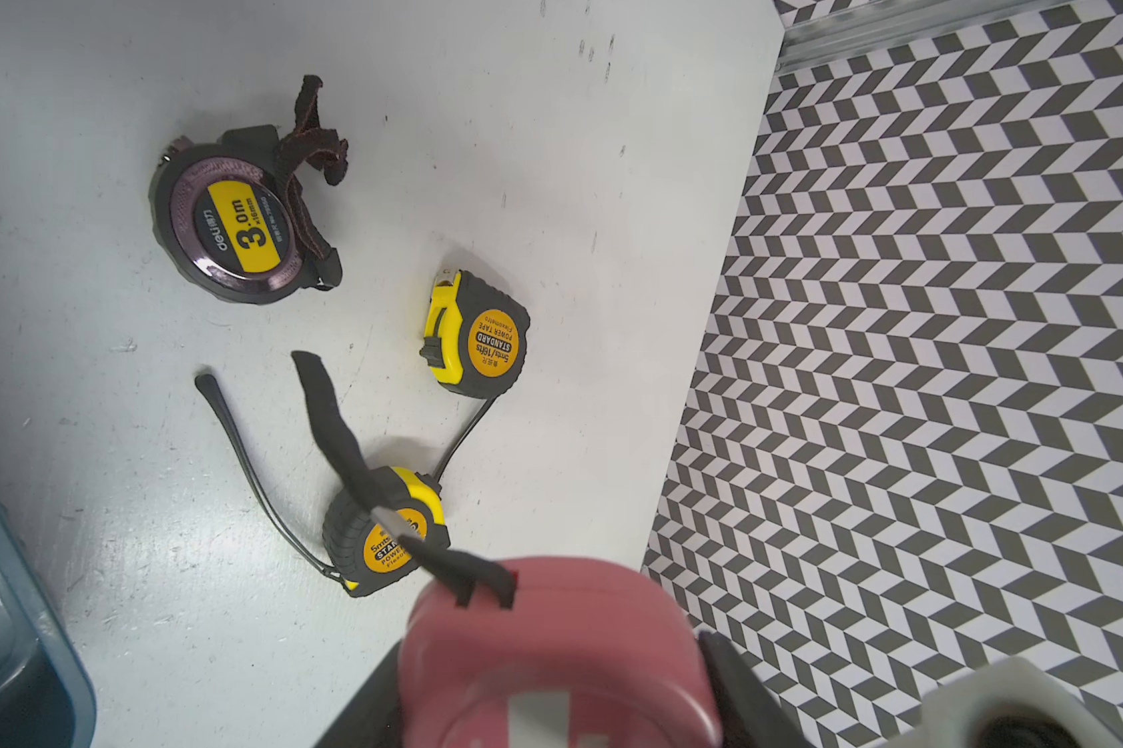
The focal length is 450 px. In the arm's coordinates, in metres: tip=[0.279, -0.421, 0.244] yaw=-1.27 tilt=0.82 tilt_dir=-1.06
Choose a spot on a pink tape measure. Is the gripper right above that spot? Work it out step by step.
Pink tape measure: at (554, 661)
Spot straight below the gripper: (234, 395)
Offset right in the image: about -0.015 m (measured in the arm's xy plane; from this camera angle, the point appears right of the landing spot)
Offset up in the image: about 0.020 m (measured in the arm's xy plane; from this camera angle, the point appears below the landing spot)
Image right, in the arm's axes = (cos(yaw), sin(yaw)) = (cos(-1.27), sin(-1.27)) = (0.296, -0.955)
Image up, in the arm's axes = (-sin(yaw), cos(yaw)) = (0.955, 0.296)
Move = offset right * image right + offset up * image up = -0.015 * (0.296, -0.955) + 0.020 * (0.955, 0.296) = (0.015, 0.020) m
Goal = tip + move = (0.279, -0.421) + (0.015, 0.020) = (0.294, -0.401) m
Distance to move = sqrt(0.015^2 + 0.020^2) = 0.025 m
Lined up (within 0.02 m)? 0.025 >= 0.02, so no
